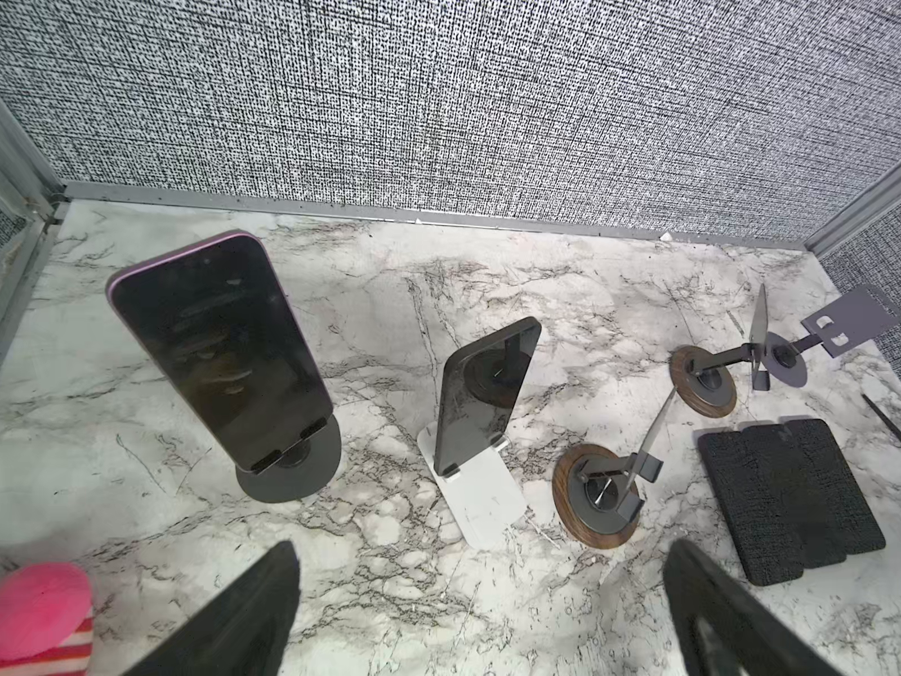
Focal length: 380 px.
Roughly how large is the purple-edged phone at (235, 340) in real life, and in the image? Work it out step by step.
Physical size ≈ 14.8 cm
Edges: (170, 252), (307, 437)
Size in the image = √((307 - 170)² + (437 - 252)²) = 230 px
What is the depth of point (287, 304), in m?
0.233
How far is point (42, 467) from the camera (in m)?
0.281
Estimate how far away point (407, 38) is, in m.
0.373
